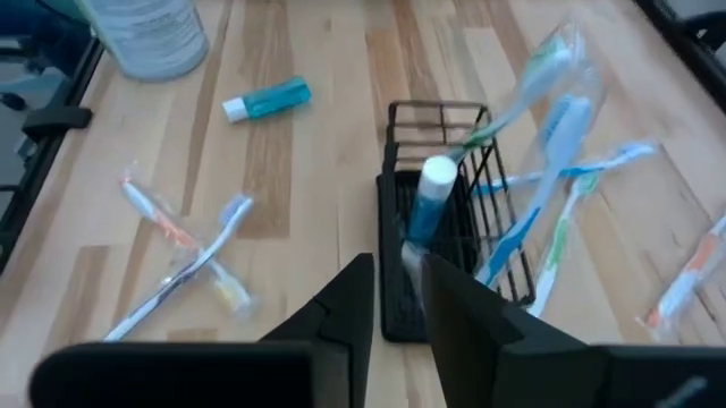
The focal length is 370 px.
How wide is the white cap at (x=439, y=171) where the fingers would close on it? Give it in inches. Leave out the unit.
0.8
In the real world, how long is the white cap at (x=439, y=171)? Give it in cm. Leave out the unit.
3.0
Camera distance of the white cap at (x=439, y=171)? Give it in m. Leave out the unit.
0.240
